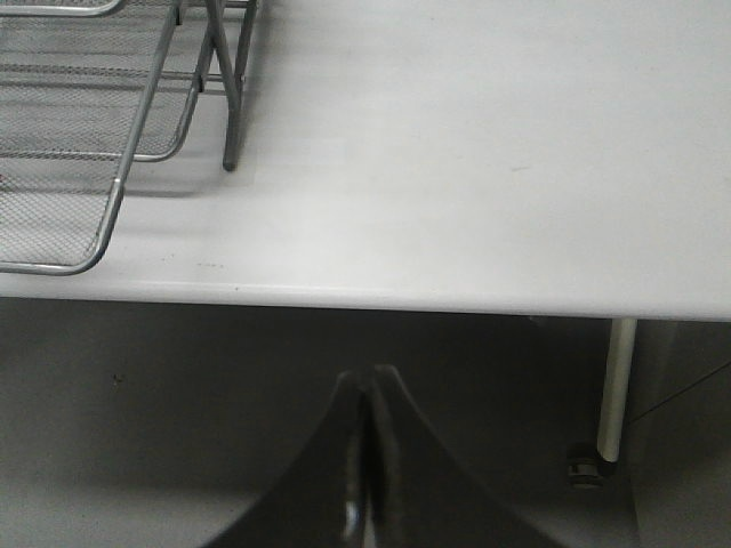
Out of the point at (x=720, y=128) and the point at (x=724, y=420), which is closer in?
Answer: The point at (x=720, y=128)
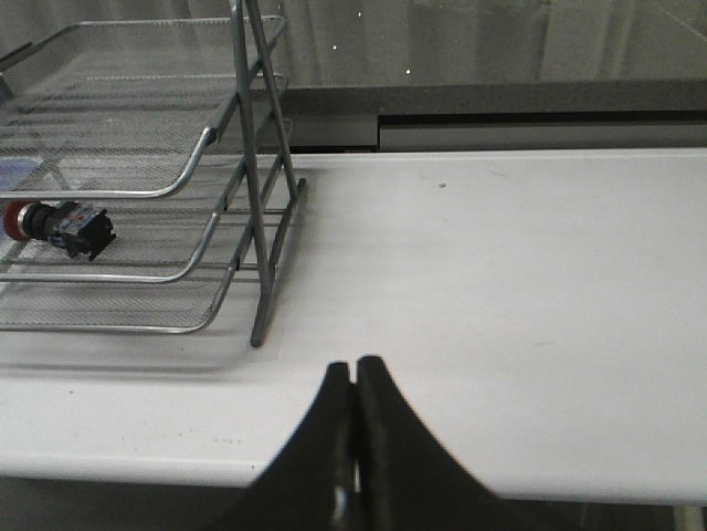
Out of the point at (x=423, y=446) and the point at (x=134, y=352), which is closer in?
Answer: The point at (x=423, y=446)
